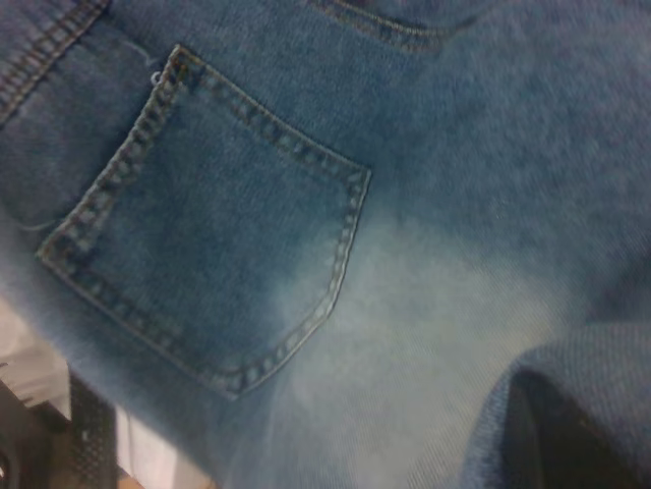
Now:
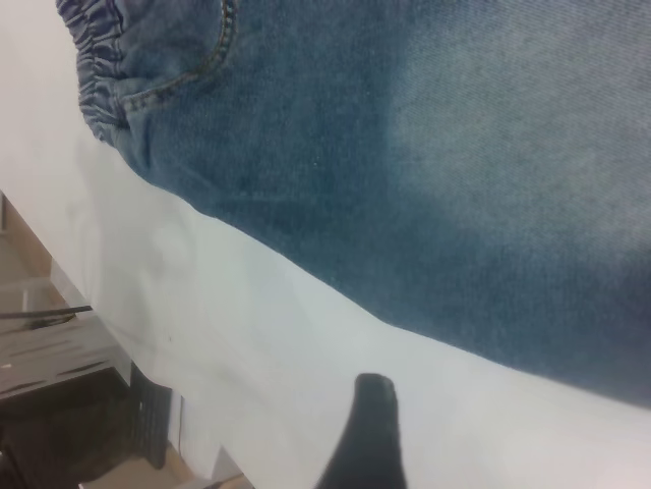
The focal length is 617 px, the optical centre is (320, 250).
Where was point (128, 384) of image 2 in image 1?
[68, 415]
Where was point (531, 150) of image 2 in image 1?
out of view
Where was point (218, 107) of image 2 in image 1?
out of view
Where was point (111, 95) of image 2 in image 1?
out of view
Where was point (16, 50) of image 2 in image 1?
out of view
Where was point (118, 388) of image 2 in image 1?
[58, 421]
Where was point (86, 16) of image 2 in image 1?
out of view
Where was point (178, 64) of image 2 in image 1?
out of view
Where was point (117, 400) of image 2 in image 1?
[58, 434]
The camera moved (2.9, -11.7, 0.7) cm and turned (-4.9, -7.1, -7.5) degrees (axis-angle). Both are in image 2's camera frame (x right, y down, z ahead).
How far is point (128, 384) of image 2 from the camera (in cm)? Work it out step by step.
Same point in image 1: (68, 415)
Lens distortion: small
With the camera's turn undone = (68, 415) rotated by (4.9, 7.1, 7.5) degrees = (142, 327)
Disparity in y = 327 - 384 = -57 px
Pixels from centre = 327 - 250 = 77 px
Depth = (focal length * move down - pixels from centre * move ahead) / disparity = (617 * (-11.7) - 77 * 0.7) / (-57) = (-7218.9 - 53.9) / (-57) = -7272.8 / (-57) = 127.6 cm
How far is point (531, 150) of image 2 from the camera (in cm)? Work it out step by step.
Same point in image 1: out of view, so can't triangulate
Depth ~ 23.1 cm
